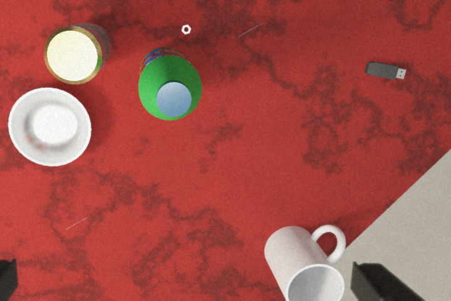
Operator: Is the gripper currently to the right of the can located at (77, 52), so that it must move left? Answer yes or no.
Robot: Yes
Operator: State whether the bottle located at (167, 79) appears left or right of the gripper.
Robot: Left
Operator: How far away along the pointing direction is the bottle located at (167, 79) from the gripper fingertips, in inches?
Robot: Approximately 12.0 in
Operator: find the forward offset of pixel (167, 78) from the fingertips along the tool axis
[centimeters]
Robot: Approximately 30.7 cm
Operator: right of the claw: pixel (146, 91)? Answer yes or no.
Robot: No
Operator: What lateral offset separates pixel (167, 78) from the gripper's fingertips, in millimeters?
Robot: 16 mm left
